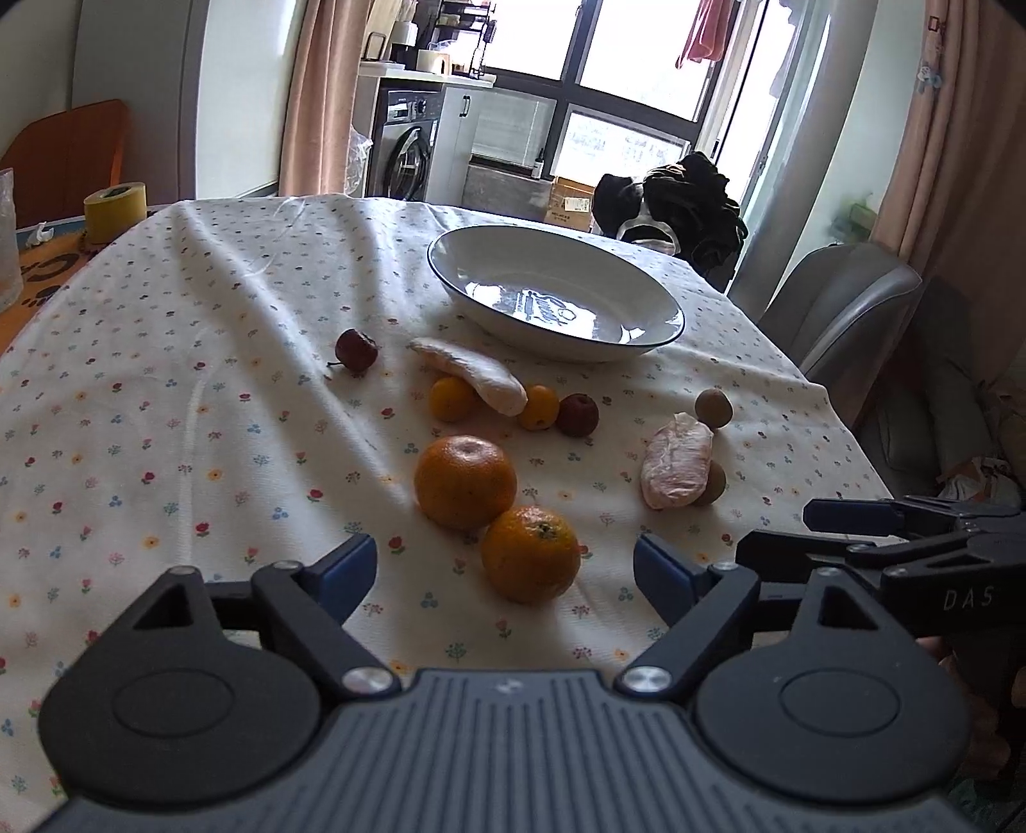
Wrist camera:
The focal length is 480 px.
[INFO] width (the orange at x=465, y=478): 4.2 cm.
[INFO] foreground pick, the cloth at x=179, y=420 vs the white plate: The cloth.
